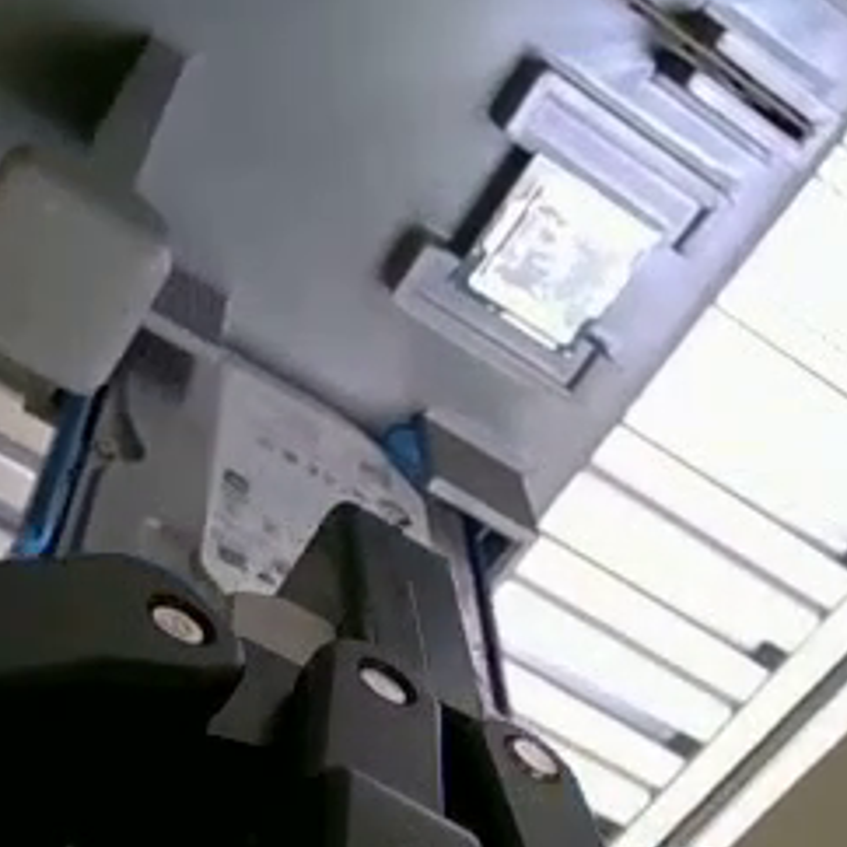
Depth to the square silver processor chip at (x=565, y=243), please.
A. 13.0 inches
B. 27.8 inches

A. 13.0 inches

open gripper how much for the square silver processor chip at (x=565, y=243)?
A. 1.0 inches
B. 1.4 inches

B. 1.4 inches

